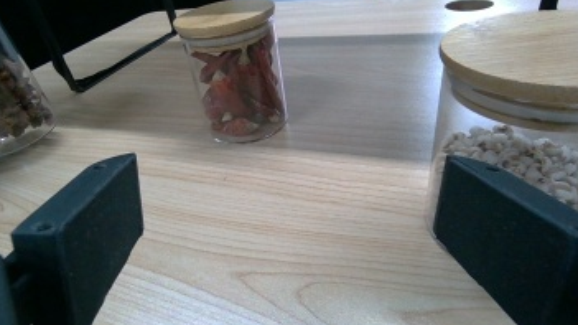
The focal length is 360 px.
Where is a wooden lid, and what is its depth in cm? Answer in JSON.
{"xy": [221, 18], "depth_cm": 23.2}
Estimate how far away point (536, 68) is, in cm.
10.5
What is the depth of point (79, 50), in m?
0.582
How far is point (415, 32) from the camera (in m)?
0.393
